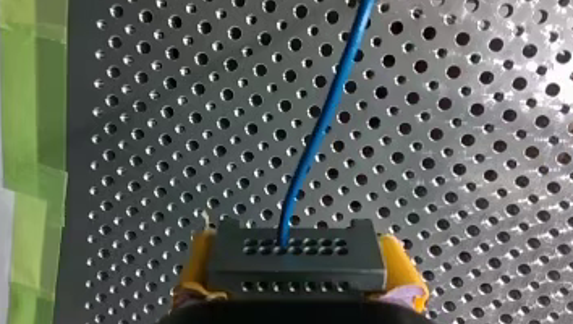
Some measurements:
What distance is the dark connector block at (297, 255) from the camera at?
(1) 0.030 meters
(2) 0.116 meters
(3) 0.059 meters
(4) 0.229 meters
2
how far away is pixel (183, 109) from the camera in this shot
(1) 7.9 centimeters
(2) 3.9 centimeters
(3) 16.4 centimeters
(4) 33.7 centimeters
4
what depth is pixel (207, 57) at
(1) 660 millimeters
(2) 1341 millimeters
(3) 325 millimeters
3
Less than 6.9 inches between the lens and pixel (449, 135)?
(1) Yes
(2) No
2
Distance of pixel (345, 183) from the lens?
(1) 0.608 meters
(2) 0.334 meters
2
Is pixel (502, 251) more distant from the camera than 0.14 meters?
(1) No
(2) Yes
2
